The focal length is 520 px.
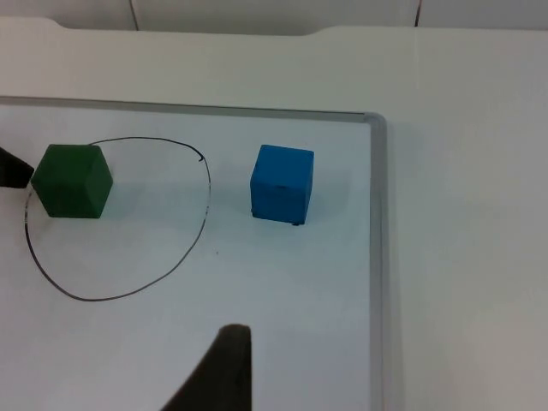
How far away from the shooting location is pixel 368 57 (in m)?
0.67

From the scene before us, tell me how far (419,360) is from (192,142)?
321mm

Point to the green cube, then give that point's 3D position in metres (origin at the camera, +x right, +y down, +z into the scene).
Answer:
[72, 181], at (-0.173, -0.034, 0.454)

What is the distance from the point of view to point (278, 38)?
0.71 meters

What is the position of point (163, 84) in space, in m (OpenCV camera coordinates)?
(-0.134, -0.166, 0.639)

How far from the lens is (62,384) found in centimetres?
38.6

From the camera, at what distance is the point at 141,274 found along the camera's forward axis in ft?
1.47

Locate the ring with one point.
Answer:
[120, 296]

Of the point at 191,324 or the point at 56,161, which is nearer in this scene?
the point at 191,324

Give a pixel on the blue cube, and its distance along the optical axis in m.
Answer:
(281, 184), 0.445 m

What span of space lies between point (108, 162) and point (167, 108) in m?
0.10

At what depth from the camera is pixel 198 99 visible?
0.62 m

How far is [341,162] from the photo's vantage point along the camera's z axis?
0.54m

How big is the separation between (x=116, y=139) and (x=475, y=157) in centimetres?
37.9

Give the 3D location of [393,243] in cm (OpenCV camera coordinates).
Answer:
(10.8, 2.1, 46.7)

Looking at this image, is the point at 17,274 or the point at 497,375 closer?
the point at 497,375

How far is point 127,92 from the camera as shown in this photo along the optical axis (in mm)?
629

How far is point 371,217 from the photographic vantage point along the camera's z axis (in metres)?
0.48

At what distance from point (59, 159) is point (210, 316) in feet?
0.66

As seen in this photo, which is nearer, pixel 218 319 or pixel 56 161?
pixel 218 319
